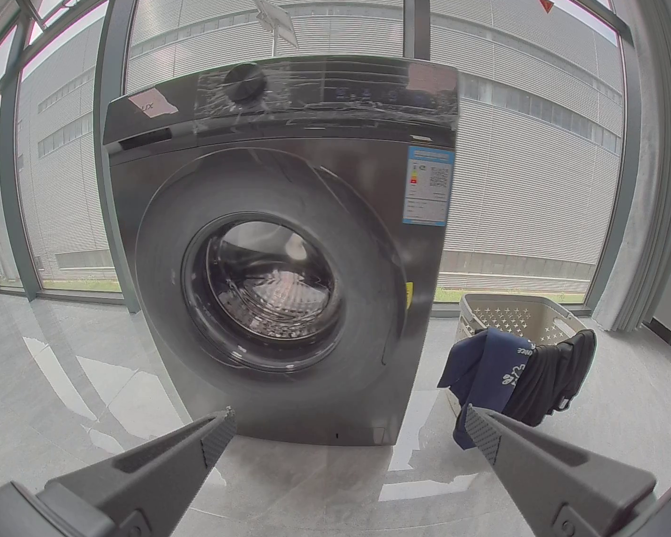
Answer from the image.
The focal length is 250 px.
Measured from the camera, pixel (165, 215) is 35 cm away.
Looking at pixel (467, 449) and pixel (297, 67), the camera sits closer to pixel (297, 67).
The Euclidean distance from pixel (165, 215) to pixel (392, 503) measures 77 cm.
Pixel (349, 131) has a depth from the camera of 31 cm.
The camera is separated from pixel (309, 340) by 46 cm.
